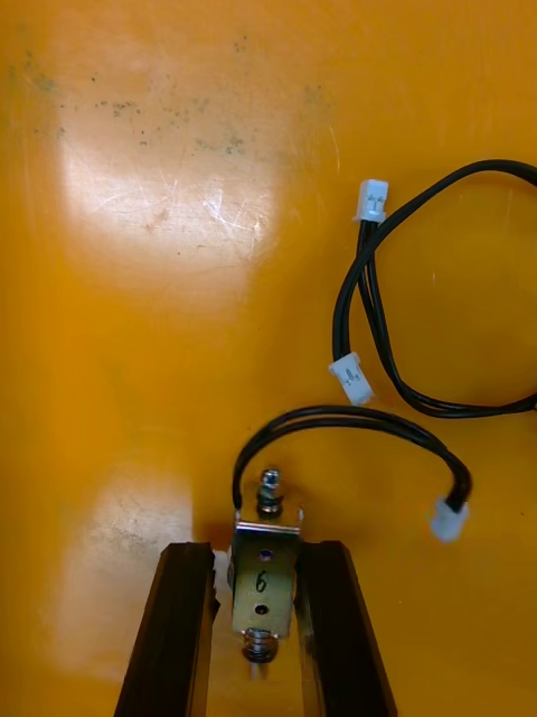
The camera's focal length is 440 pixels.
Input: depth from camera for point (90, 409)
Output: It's about 0.106 meters away.
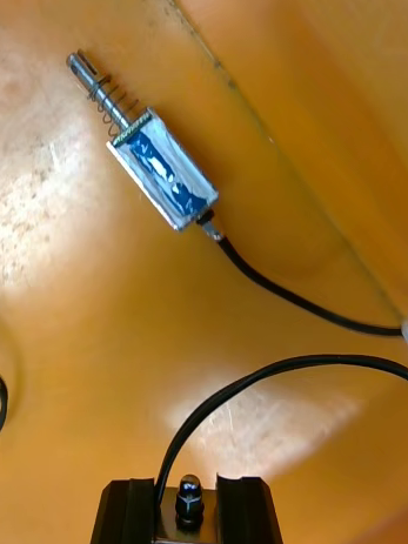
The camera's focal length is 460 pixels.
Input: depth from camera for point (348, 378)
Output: It's about 0.166 meters away.
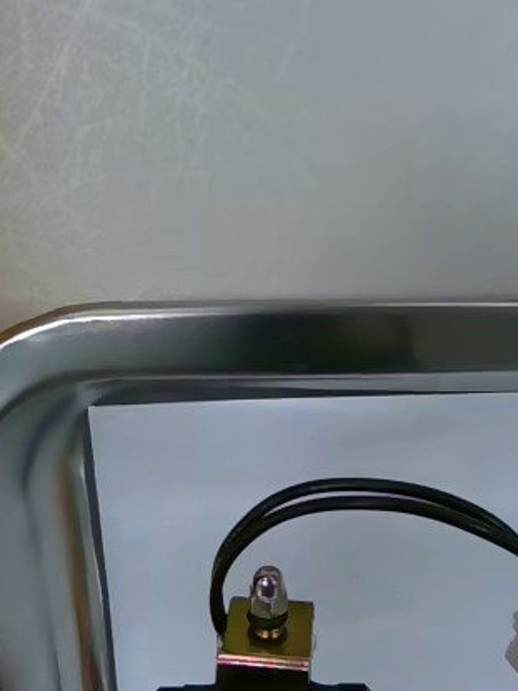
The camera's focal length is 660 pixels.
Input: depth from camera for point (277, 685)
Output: It's about 0.091 meters away.
